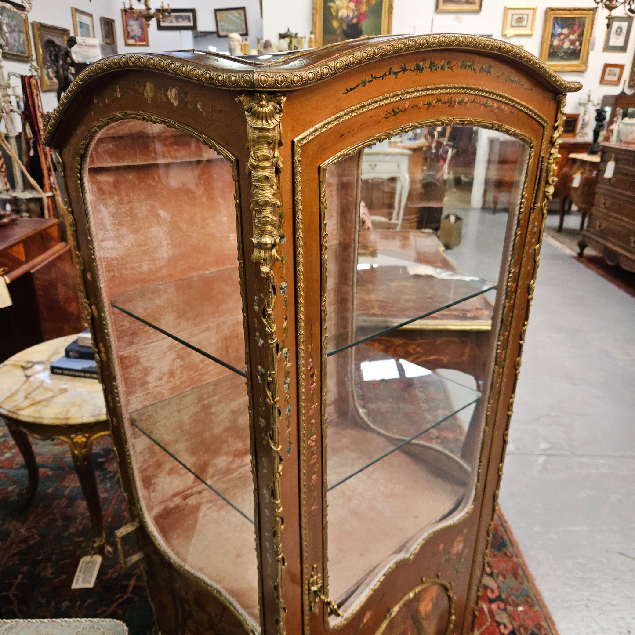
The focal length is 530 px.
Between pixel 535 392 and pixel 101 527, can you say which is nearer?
pixel 101 527

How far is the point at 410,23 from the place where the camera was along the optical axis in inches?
264

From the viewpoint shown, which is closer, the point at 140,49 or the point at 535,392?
the point at 535,392

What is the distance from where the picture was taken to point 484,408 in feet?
4.02

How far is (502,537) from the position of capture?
215 centimetres

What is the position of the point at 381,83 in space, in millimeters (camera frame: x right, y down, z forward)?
(87, -318, 715)

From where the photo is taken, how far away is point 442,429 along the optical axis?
1.31m

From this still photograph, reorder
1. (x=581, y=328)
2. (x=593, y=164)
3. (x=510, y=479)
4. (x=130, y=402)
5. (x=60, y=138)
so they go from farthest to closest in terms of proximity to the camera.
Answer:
(x=593, y=164)
(x=581, y=328)
(x=510, y=479)
(x=130, y=402)
(x=60, y=138)

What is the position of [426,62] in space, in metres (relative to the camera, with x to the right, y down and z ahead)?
(0.16, -0.37, 0.75)

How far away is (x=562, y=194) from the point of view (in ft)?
22.2

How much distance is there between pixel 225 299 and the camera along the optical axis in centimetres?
128

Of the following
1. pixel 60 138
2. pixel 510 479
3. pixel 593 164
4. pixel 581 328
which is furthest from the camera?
pixel 593 164

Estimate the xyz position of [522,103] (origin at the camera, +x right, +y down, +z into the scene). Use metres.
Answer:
(0.36, -0.37, 0.92)

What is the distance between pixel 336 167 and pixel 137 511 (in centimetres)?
101

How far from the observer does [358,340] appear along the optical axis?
1.05 meters

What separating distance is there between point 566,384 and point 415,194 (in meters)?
2.66

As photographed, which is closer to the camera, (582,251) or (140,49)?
(582,251)

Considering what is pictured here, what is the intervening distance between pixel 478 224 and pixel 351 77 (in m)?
0.59

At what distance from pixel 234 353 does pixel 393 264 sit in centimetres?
53

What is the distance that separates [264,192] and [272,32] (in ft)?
22.2

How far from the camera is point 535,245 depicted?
110cm

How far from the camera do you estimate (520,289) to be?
1.12m

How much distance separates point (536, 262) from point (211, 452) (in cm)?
86
